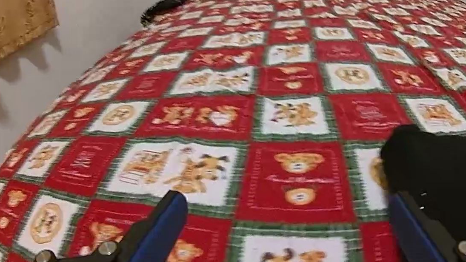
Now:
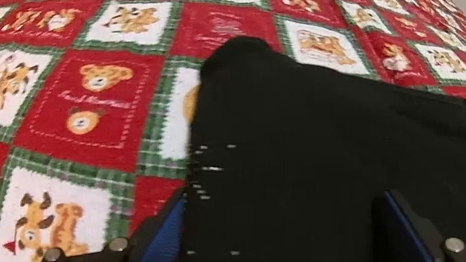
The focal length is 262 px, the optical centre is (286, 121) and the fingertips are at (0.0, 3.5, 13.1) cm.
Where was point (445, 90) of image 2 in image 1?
out of view
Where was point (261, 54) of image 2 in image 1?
[415, 136]
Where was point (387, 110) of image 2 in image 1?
out of view
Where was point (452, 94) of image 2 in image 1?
out of view
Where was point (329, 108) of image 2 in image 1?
[465, 162]
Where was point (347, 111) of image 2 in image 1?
out of view
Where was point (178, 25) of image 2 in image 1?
[336, 115]
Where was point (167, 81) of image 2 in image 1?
[351, 160]
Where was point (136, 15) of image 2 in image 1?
[295, 110]
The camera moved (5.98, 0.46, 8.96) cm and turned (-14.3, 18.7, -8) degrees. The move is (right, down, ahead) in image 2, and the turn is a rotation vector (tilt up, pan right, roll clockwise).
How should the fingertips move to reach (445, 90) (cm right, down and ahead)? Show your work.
Same point in image 1: out of view, so can't triangulate
Depth by eye ~ 24.0 cm
Right of the camera ~ 16.9 cm
Down from the camera ~ -3.3 cm
From the fingertips = (right, down, depth) - fingertips = (16.9, -3.3, 24.0) - (0.0, 3.5, 13.1) = (16.9, -6.8, 10.9) cm
Would closing now pinch that exact spot? no
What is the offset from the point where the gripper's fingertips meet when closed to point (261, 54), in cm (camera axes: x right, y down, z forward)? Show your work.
Same point in image 1: (415, 136)
Lens distortion: too large to triangulate
Depth by eye ~ 15.4 cm
Right of the camera = (x - centre x) * depth / focal length = (261 - 286) * 15.4 / 262 = -1.5 cm
Down from the camera = (y - centre y) * depth / focal length = (54 - 121) * 15.4 / 262 = -3.9 cm
From the fingertips = (right, down, depth) - fingertips = (-1.5, -3.9, 15.4) - (0.0, 3.5, 13.1) = (-1.5, -7.4, 2.3) cm
Would closing now pinch that exact spot? no
